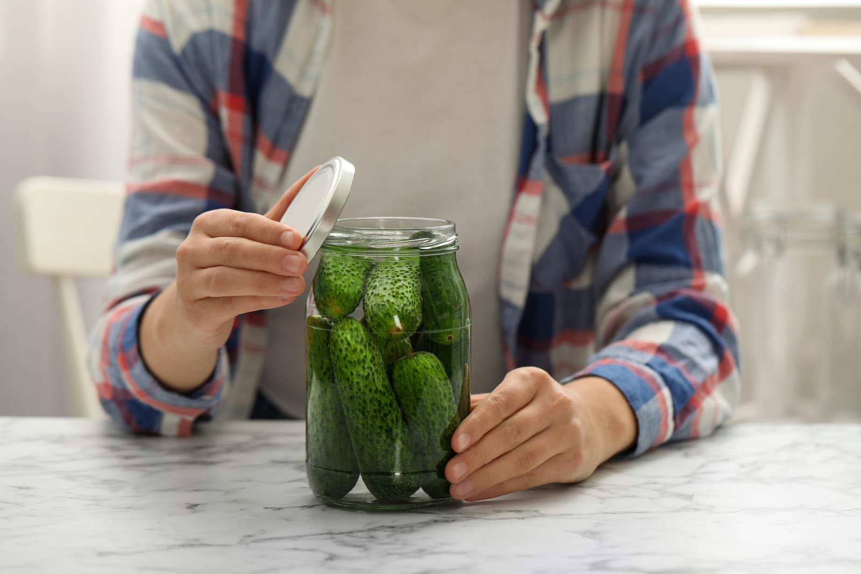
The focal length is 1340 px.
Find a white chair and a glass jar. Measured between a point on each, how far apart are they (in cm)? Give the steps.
White chair: pixel (70, 255), depth ≈ 164.0 cm
Glass jar: pixel (386, 361), depth ≈ 80.1 cm
Difference in the image plane ≈ 42.4 cm
Depth difference = 164.0 − 80.1 = 83.9 cm
Straight-line distance = √(difference in the image plane² + depth difference²) = √(42.4² + 83.9²) = 94.0 cm
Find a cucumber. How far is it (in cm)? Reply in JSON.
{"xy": [325, 420], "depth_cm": 82.4}
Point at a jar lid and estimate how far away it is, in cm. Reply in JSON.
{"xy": [320, 203], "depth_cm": 80.6}
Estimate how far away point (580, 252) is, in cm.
126.1
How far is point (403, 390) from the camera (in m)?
0.800
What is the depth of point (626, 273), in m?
1.187
